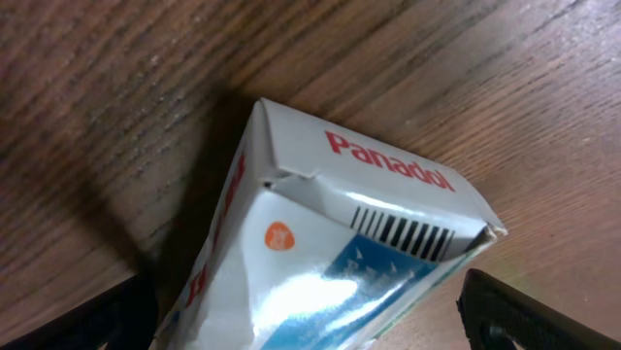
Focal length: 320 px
Prompt: Please report the distance between the lens and point (556, 249). Measure in cm.
Response: 11.9

Prompt: i need the depth for point (58, 136)
Measure in cm.
Response: 6.3

Prompt: Given point (333, 71) and point (560, 207), return the one closer to the camera.
Response: point (333, 71)

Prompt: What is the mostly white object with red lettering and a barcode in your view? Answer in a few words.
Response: A Panadol box

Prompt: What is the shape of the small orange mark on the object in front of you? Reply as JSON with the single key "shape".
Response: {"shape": "round"}

Prompt: Estimate the depth separation of point (488, 277) relative to the Panadol box located at (340, 244). Measure in cm.
Response: 3.3

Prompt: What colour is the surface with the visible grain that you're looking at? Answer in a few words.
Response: Brown

